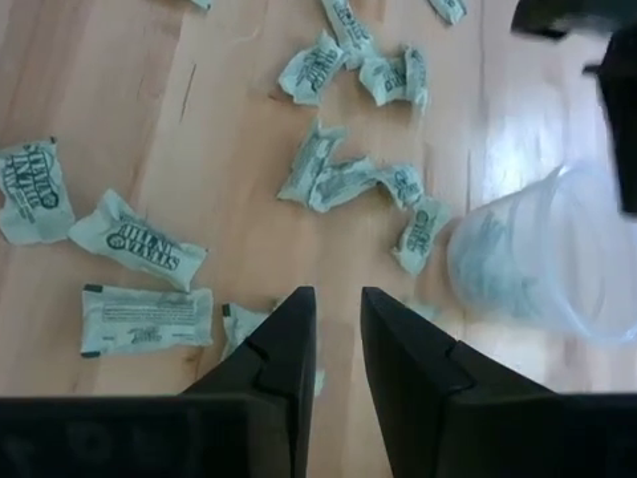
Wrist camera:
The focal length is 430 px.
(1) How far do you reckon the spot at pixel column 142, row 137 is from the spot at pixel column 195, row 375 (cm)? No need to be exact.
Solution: From the spot at pixel column 142, row 137 to the spot at pixel column 195, row 375 it is 12 cm.
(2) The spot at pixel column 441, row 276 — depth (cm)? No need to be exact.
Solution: The range from the camera to the spot at pixel column 441, row 276 is 30 cm.
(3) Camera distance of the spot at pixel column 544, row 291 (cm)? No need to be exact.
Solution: From the viewpoint of this photo, the spot at pixel column 544, row 291 is 23 cm away.
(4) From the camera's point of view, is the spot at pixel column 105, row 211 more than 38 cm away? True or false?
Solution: False
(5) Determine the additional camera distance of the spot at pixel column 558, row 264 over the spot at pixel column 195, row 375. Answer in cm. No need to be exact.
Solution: The front-to-back separation from the spot at pixel column 195, row 375 back to the spot at pixel column 558, row 264 is 5 cm.
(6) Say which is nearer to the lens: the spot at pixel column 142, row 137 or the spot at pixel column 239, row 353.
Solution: Of the two, the spot at pixel column 142, row 137 and the spot at pixel column 239, row 353, the one nearest the camera is the spot at pixel column 239, row 353.
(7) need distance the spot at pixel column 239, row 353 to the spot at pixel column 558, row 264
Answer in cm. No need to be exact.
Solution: The real-world distance between the spot at pixel column 239, row 353 and the spot at pixel column 558, row 264 is approximately 25 cm.
